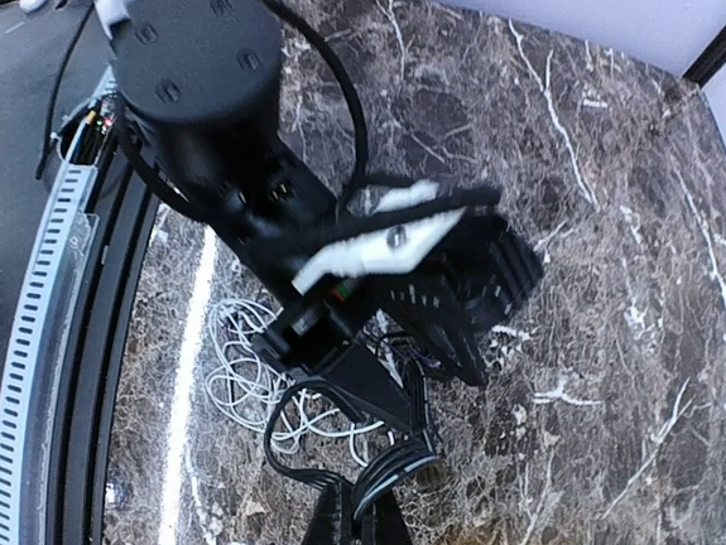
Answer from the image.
* **nearest pick (the spot at pixel [195, 424], the spot at pixel [163, 5]):** The spot at pixel [163, 5]
* **nearest pick (the spot at pixel [114, 154], the spot at pixel [149, 482]):** The spot at pixel [149, 482]
* **nearest pick (the spot at pixel [635, 259], the spot at pixel [442, 519]):** The spot at pixel [442, 519]
* **sensor-to-spot at pixel [208, 245] distance:** 35.0 cm
* **Euclidean the spot at pixel [195, 424]–the spot at pixel [635, 259]:** 43.8 cm
* **dist the spot at pixel [208, 245] to the spot at pixel [114, 154]:** 15.2 cm
